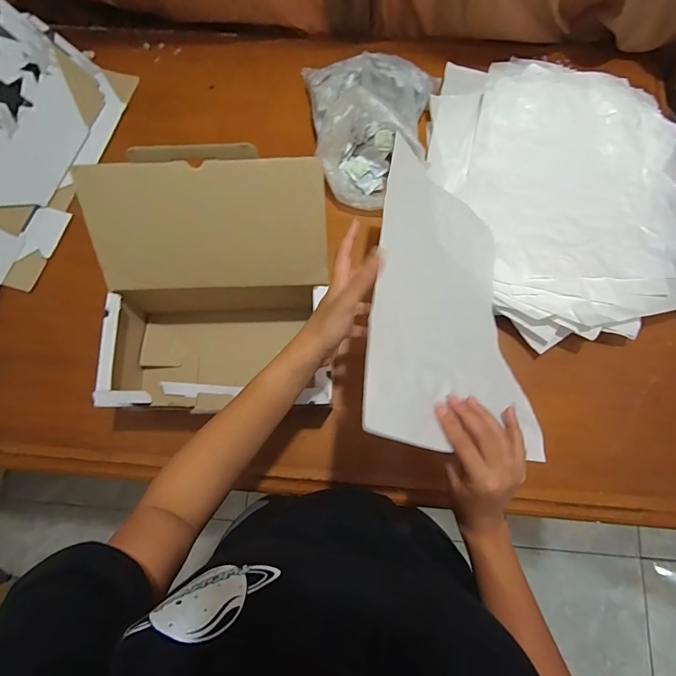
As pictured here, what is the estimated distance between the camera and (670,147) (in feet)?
1.88

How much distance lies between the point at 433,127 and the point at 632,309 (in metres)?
0.40

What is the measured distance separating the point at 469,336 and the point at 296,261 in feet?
0.73

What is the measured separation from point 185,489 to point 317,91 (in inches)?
23.82

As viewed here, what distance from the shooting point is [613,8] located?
1.881ft

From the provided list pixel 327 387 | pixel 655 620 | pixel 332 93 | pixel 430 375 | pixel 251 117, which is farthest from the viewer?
pixel 655 620

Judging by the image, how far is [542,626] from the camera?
13.52 inches

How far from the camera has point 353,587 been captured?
0.37 m

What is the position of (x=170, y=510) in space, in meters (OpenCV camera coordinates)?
(-0.141, 0.145, 0.325)

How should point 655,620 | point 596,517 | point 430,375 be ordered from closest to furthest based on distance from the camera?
point 430,375
point 596,517
point 655,620

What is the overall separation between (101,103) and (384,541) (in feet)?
2.63

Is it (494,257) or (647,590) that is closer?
(494,257)

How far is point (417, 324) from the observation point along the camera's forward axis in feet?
1.31

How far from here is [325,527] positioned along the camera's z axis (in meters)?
0.41

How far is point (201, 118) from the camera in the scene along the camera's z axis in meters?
0.67

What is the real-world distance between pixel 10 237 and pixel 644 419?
95.6 centimetres

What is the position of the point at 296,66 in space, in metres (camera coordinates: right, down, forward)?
(-0.075, -0.487, 0.697)

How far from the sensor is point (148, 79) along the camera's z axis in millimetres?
687

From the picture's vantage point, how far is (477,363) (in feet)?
1.42

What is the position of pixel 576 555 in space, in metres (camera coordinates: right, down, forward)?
(0.699, 0.639, 1.137)

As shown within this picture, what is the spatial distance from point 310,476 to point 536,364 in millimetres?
371

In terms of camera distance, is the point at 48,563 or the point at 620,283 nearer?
the point at 48,563

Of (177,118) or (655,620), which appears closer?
(177,118)
